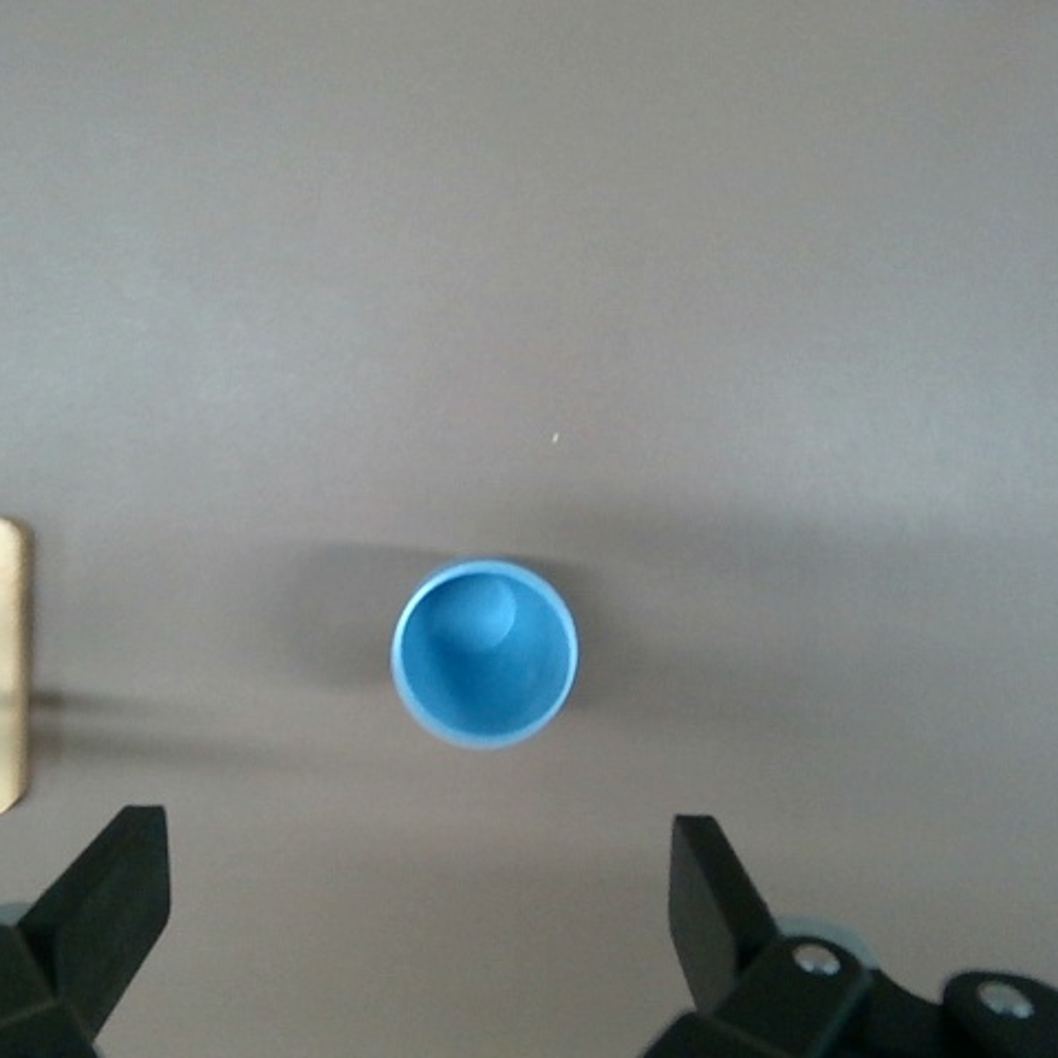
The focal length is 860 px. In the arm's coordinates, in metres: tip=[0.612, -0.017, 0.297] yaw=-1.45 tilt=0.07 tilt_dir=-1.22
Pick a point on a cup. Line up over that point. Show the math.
Cup: at (483, 655)
Where the gripper would land: (418, 630)
Gap right in the picture ≈ 0.035 m
Gap up in the picture ≈ -0.023 m
Picture right, in the arm's axes = (cos(yaw), sin(yaw)) = (cos(-1.45), sin(-1.45)) = (0.121, -0.993)
Picture up, in the arm's axes = (-sin(yaw), cos(yaw)) = (0.993, 0.121)
Move = gap right × picture right + gap up × picture up = 0.035 × (0.121, -0.993) + (-0.023) × (0.993, 0.121) = (-0.019, -0.038) m
Goal = tip + move = (0.612, -0.017) + (-0.019, -0.038) = (0.593, -0.055) m
Distance to move = √((-0.019)² + (-0.038)²) = 0.042 m
Lined up already (within 0.02 m)? 0.042 ≥ 0.02, so no
